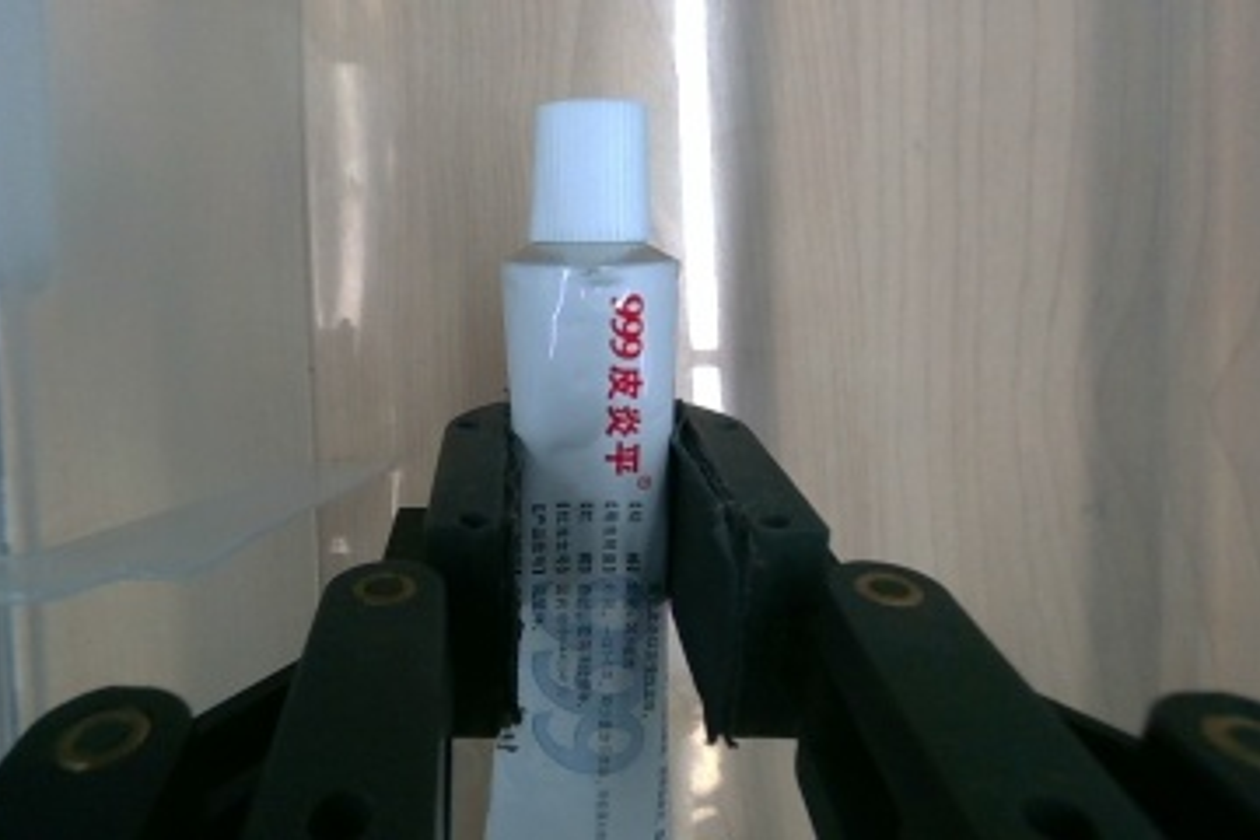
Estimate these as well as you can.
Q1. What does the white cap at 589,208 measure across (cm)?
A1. 1.3 cm

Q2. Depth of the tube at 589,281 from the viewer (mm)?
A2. Roughly 85 mm from the viewpoint.

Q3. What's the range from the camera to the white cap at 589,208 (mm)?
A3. That's 89 mm.

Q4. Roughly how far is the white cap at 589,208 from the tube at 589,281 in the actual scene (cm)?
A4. ~1.0 cm

